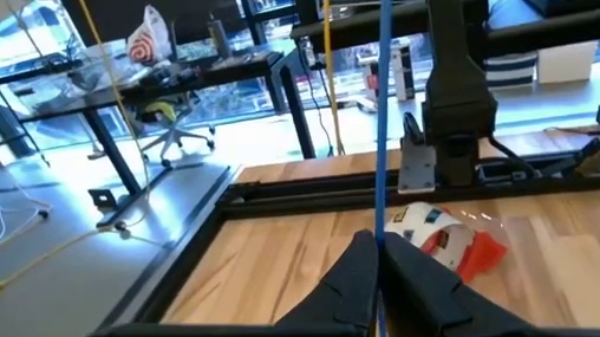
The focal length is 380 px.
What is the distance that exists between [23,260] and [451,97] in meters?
2.821

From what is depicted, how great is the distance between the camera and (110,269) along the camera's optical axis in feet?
6.936

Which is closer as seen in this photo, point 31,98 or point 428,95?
point 428,95

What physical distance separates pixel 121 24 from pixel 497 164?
321.6cm

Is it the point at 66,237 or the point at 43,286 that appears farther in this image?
the point at 66,237

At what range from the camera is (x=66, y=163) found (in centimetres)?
392.8

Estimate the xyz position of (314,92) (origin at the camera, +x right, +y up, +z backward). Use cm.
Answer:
(13.1, 62.5, -321.9)

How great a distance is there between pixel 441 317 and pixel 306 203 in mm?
516

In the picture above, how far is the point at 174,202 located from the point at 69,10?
1.739m

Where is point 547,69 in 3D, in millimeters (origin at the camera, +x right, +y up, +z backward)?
(1694, 682, -2494)

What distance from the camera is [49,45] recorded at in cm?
330.6

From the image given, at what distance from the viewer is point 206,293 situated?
47.4cm

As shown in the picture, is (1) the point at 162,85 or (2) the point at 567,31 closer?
(2) the point at 567,31

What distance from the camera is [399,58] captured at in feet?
9.325

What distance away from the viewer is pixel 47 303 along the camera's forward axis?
198.0 centimetres

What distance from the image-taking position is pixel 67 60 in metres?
2.603

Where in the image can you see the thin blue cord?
[379,150]

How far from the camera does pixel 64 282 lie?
211.5 centimetres
